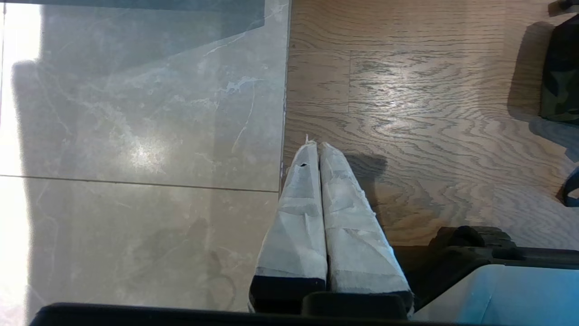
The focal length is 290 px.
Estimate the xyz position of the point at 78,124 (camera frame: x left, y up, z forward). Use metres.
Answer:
(0.461, 0.093, 0.614)

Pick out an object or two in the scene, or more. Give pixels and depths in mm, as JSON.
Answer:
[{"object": "grey tile", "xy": [135, 135], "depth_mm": 609}]

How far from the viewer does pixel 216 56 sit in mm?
604

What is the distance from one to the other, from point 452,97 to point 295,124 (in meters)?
0.33

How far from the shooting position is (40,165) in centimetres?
62.2

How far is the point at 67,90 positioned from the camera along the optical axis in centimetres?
61.4

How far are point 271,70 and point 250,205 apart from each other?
28.4cm

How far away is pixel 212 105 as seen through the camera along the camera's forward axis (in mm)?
605

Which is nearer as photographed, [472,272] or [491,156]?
[472,272]

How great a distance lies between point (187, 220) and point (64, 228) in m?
0.28

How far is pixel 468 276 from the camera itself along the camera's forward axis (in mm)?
349

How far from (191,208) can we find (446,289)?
479mm

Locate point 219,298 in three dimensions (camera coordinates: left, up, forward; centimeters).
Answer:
(15.5, -27.7, 61.2)

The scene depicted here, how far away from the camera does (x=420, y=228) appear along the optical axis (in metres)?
0.60

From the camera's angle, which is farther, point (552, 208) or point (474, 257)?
point (552, 208)

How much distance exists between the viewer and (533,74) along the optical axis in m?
0.59

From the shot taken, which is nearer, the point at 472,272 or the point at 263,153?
the point at 472,272

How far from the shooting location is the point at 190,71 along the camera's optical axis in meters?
0.61
